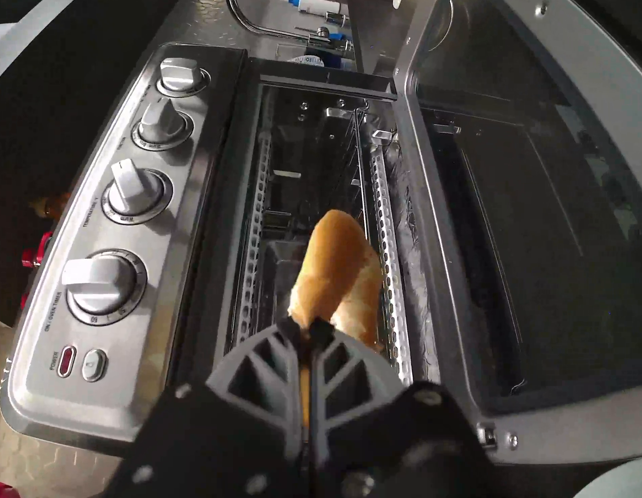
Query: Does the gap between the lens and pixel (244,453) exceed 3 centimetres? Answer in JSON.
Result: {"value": true}
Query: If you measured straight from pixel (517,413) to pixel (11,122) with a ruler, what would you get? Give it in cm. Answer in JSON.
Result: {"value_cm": 68.6}
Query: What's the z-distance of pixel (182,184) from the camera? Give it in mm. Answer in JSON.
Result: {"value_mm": 234}
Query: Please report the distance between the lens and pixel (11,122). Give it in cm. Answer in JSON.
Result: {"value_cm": 40.5}
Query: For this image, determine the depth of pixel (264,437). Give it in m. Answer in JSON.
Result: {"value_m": 0.067}
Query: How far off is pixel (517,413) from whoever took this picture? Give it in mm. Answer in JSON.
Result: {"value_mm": 153}
